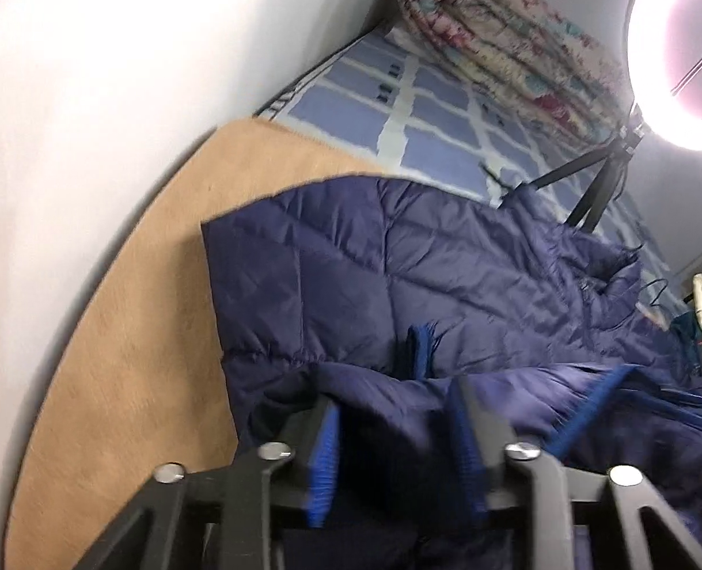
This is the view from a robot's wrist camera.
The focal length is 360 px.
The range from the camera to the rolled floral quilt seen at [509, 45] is 65.3 centimeters.
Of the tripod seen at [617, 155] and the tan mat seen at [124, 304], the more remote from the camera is the tripod.
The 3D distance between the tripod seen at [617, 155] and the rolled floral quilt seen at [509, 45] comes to 54.4 centimeters.
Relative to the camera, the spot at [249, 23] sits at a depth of 21.8 centimeters.
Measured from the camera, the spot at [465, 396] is 9.7 centimeters away.
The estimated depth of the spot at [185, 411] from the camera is 15.4 centimeters.
